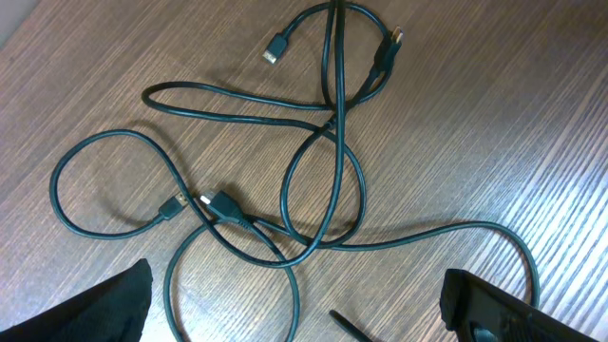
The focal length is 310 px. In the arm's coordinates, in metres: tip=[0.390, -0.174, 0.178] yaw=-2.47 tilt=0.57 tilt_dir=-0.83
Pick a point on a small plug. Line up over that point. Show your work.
Small plug: pixel (277, 47)
Where the gripper would land: (309, 239)
Offset right in the image: about -0.033 m
Offset up in the image: about 0.181 m
Image right, in the arm's axes = (cos(yaw), sin(yaw)) = (cos(-2.47), sin(-2.47)) = (-0.783, -0.622)
Image up, in the arm's axes = (-sin(yaw), cos(yaw)) = (0.622, -0.783)
Move = offset right * image right + offset up * image up = -0.033 * (-0.783, -0.622) + 0.181 * (0.622, -0.783) = (0.138, -0.121) m
Goal = tip + move = (0.390, -0.174) + (0.138, -0.121) = (0.528, -0.295) m
Length of the move = sqrt(0.138^2 + (-0.121)^2) = 0.184 m
Already lined up (within 0.02 m)? 0.184 >= 0.02, so no
